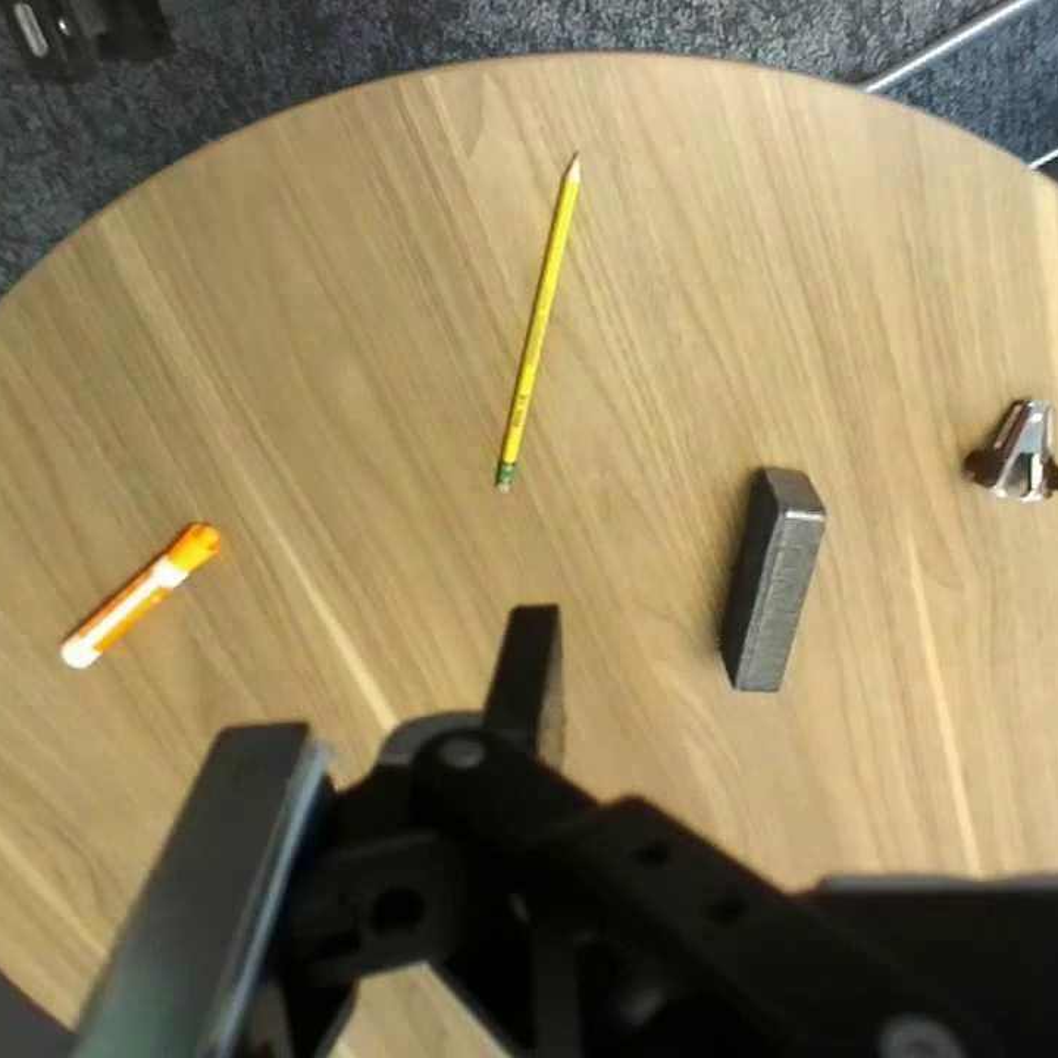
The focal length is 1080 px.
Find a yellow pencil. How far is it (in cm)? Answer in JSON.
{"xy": [572, 178], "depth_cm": 53.3}
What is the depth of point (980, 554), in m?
0.68
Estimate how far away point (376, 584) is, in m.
0.63
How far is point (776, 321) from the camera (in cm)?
58.6
